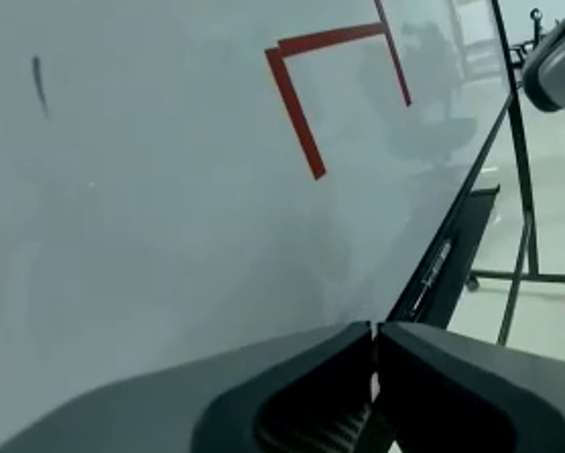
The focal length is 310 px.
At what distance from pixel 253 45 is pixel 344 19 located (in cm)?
9.2

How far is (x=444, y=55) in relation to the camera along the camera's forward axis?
0.31m

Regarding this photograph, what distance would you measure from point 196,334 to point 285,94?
0.13 m

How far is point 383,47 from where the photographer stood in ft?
0.73

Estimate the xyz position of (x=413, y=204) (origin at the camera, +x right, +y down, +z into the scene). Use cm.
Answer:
(11.9, -1.9, 26.4)

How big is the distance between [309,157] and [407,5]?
22.8 centimetres

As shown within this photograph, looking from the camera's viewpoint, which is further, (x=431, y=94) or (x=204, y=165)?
(x=431, y=94)

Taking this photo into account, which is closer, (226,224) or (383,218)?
(226,224)

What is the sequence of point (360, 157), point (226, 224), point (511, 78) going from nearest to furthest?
point (226, 224) < point (360, 157) < point (511, 78)

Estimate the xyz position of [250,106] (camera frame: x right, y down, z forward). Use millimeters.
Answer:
(-18, -60, 152)

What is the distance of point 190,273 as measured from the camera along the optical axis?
13.9 cm

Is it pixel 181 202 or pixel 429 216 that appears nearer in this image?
pixel 181 202

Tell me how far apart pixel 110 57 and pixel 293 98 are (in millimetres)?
96

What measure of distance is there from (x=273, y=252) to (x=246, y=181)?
4.0 centimetres

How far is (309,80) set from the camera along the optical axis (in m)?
0.17

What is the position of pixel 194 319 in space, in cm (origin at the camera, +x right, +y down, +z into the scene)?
(-4.0, 4.2, 14.1)

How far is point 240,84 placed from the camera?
14.7cm

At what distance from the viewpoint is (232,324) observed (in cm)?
15.4

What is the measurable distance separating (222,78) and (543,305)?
1332 millimetres

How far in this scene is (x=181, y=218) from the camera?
13.6 centimetres

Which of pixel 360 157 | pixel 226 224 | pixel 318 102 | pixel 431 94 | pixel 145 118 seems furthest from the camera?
pixel 431 94

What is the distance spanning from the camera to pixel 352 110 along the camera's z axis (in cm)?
20.1

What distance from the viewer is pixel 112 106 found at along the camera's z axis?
0.11 m
